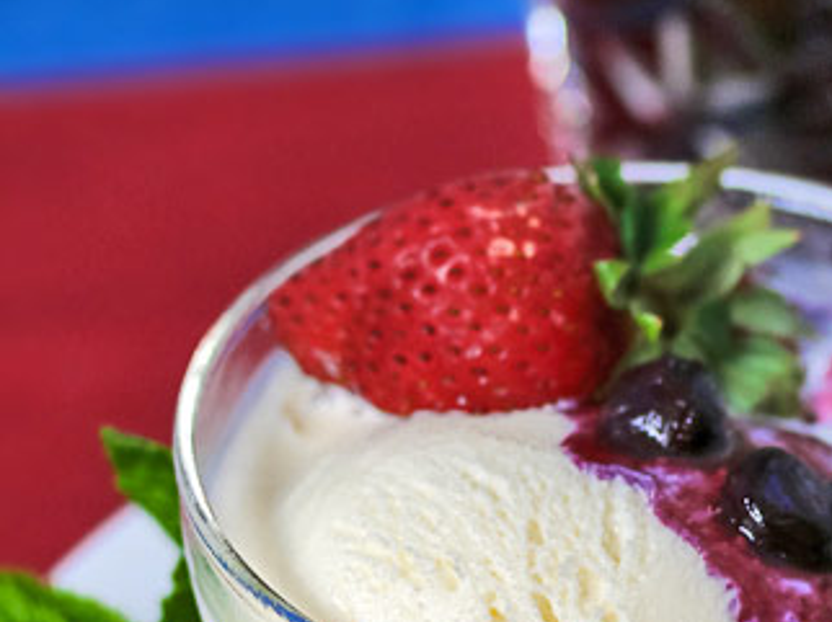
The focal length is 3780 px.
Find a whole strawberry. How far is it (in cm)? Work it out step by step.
Pixel: (543, 292)
Opposite edges: (270, 308), (771, 287)
Size in the image = √((771 − 270)² + (308 − 287)²) = 501 px
Physical size ≈ 5.1 cm
Depth = focal length × physical size ÷ size in the image = 3780 × 5.1 ÷ 501 = 38.5 cm
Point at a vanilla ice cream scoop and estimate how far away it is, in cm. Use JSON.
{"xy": [479, 556], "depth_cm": 35.6}
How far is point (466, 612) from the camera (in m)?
0.353
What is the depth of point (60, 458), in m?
0.486
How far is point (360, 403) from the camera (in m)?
0.391
